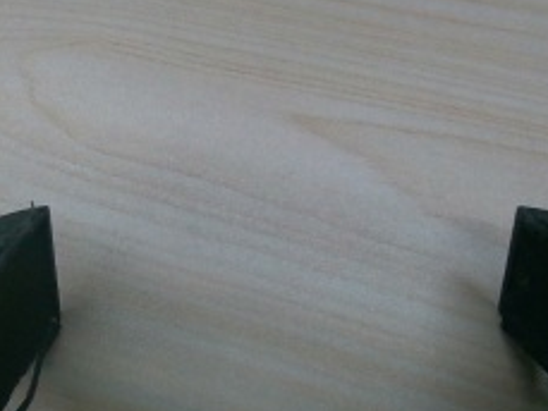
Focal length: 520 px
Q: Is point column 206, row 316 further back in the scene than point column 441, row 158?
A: No.
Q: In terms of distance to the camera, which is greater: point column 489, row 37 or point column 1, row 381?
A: Comparing how far point column 489, row 37 and point column 1, row 381 are from the camera, the farther is point column 489, row 37.
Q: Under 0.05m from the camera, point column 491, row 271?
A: No.
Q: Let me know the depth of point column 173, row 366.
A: Point column 173, row 366 sits 0.095m from the camera.
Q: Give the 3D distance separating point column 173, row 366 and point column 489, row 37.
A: Measured point to point, point column 173, row 366 and point column 489, row 37 are 0.114m apart.
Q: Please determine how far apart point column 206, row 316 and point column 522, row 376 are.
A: The actual distance between point column 206, row 316 and point column 522, row 376 is close to 0.059m.
